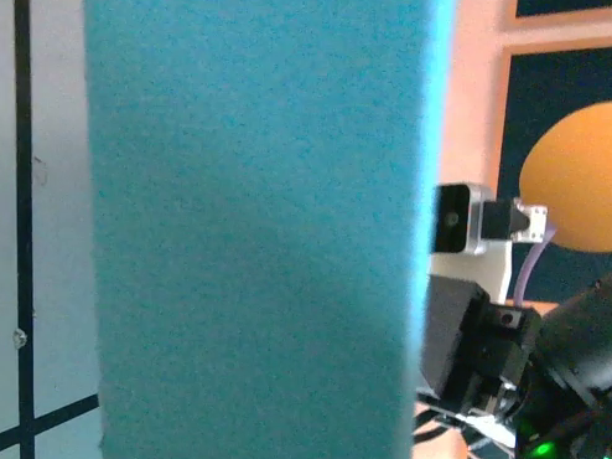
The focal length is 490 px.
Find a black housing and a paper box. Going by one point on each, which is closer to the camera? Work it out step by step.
Black housing: pixel (592, 366), depth: about 27.7 cm
Paper box: pixel (258, 304), depth: about 4.7 cm
Compare the depths: 4.7 < 27.7
Answer: paper box
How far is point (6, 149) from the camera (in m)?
0.095
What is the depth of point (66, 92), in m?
0.107
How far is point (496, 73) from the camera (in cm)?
61.6
